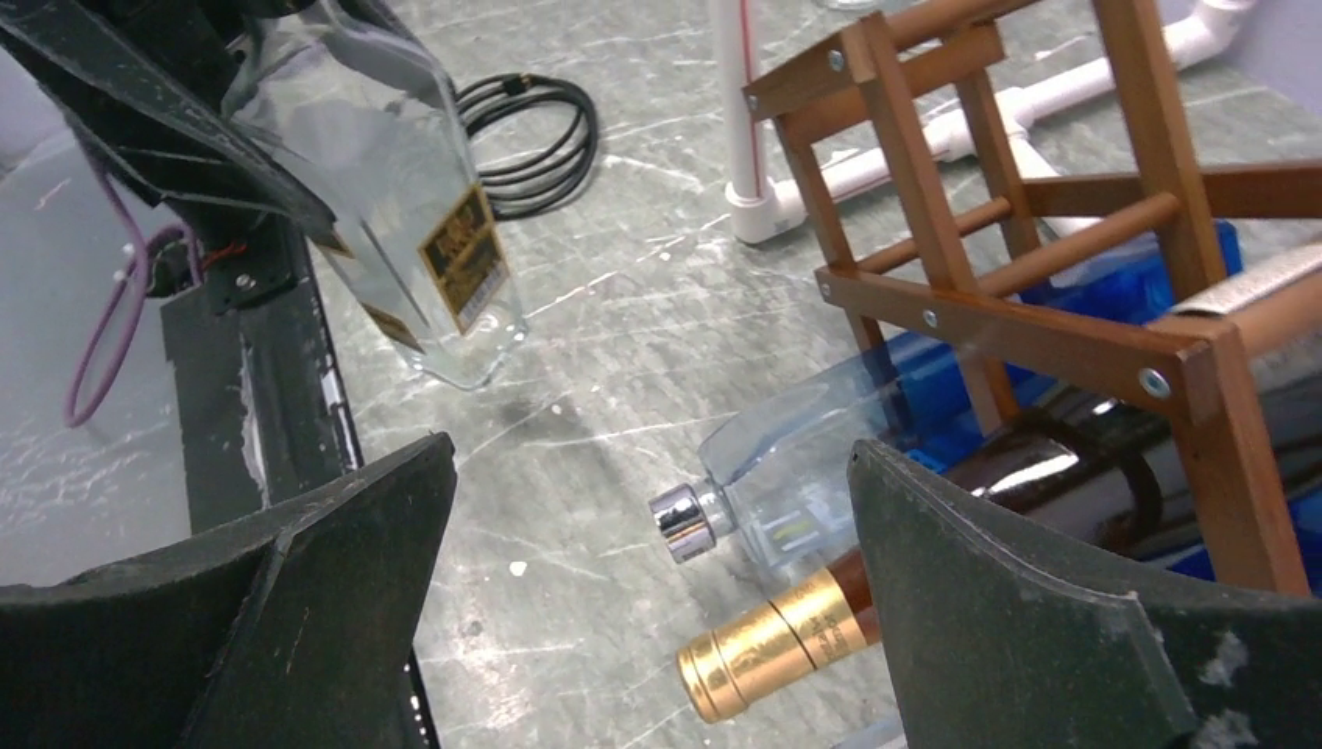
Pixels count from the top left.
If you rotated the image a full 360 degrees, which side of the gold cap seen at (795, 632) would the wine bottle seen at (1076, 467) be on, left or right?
right
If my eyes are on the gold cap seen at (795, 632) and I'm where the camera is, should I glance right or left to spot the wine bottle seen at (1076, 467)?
right
